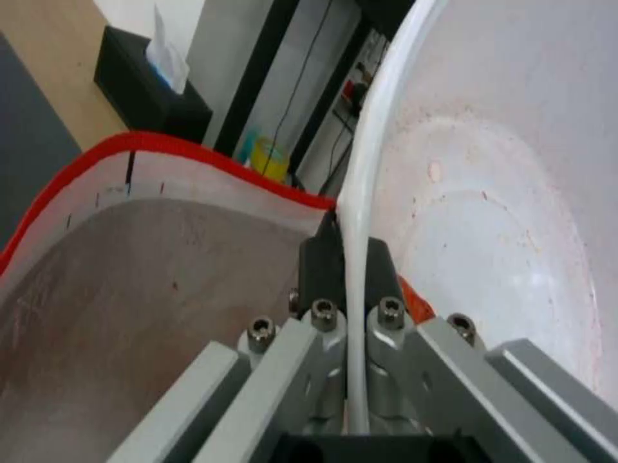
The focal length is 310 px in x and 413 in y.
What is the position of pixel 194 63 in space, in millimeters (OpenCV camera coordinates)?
(-288, -313, 780)

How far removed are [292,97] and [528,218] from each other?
1050 millimetres

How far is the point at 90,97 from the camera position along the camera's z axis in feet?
2.089

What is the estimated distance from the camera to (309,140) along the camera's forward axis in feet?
4.496

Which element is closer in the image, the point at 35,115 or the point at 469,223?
the point at 469,223

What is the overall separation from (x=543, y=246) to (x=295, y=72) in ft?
3.303

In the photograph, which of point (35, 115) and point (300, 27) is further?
point (300, 27)

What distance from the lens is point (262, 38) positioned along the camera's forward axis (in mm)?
787

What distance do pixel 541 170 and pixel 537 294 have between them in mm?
58

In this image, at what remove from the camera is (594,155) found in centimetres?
17.8

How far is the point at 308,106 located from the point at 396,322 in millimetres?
1250

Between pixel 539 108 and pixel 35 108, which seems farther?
pixel 35 108

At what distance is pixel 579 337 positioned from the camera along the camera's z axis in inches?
7.49

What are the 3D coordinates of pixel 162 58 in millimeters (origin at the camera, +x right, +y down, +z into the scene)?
(-293, -256, 618)

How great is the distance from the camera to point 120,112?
0.646 m

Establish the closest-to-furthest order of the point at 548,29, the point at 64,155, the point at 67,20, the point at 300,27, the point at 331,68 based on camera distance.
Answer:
the point at 548,29 < the point at 64,155 < the point at 67,20 < the point at 300,27 < the point at 331,68

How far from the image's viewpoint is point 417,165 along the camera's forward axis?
6.88 inches

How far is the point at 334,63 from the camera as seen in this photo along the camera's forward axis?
123.3 centimetres

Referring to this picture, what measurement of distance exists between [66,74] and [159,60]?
0.195 m

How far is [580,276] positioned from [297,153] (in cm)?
125.4

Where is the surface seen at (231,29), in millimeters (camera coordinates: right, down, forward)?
(-200, -385, 795)

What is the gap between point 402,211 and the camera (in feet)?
0.586

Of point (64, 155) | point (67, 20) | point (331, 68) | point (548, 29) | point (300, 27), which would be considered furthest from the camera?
point (331, 68)
